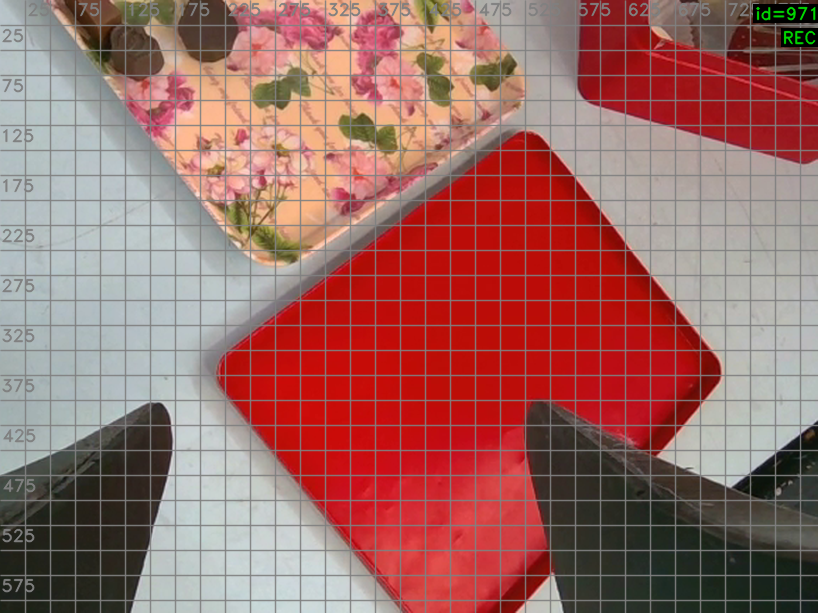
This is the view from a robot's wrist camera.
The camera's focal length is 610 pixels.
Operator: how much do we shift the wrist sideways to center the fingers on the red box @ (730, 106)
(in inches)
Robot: 9.7 inches to the right
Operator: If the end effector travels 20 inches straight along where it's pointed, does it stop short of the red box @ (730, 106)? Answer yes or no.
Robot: No
